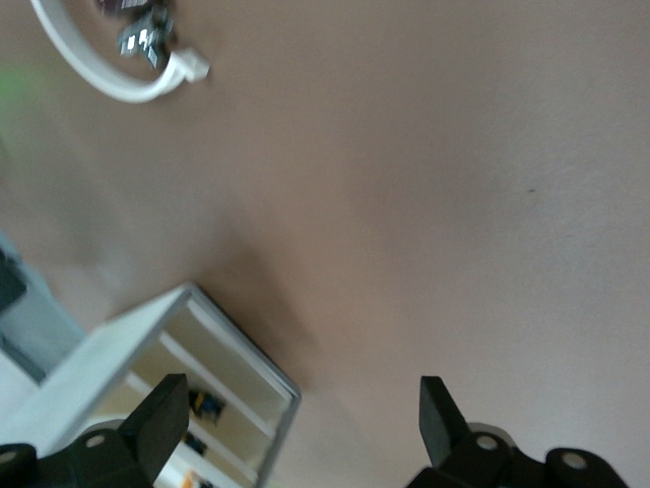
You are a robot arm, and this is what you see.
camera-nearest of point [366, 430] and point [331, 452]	point [366, 430]
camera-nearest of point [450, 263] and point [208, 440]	point [450, 263]
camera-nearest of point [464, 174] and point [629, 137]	point [629, 137]
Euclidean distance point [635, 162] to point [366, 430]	22.5 inches
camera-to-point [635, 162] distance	11.1 inches
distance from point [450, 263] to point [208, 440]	15.9 inches
